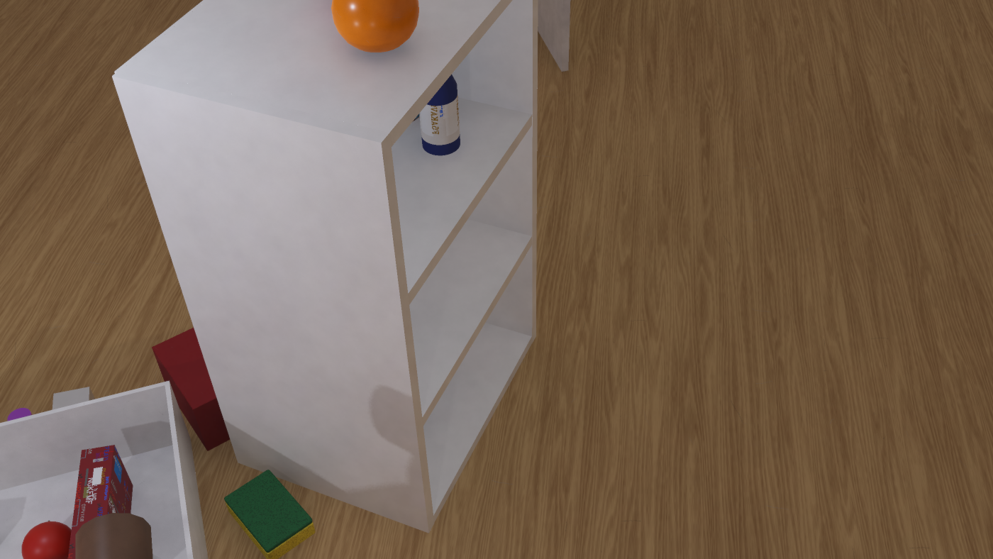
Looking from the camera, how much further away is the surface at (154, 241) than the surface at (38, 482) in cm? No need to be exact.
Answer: The gap is 34 centimeters.
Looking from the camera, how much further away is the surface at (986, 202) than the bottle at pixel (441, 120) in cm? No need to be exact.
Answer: The gap is 57 centimeters.
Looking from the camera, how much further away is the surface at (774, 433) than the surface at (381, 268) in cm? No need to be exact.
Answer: The gap is 40 centimeters.
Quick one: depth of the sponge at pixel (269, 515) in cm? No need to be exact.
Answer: Somewhere near 128 centimeters.
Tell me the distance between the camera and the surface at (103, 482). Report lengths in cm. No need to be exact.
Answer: About 125 centimeters from the camera.
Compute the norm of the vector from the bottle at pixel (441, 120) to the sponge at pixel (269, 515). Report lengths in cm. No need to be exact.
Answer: 53 centimeters or so.
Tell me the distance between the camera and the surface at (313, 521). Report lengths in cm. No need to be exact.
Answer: 131 centimeters from the camera.
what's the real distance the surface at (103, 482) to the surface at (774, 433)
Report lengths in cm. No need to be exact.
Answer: That's roughly 86 centimeters.
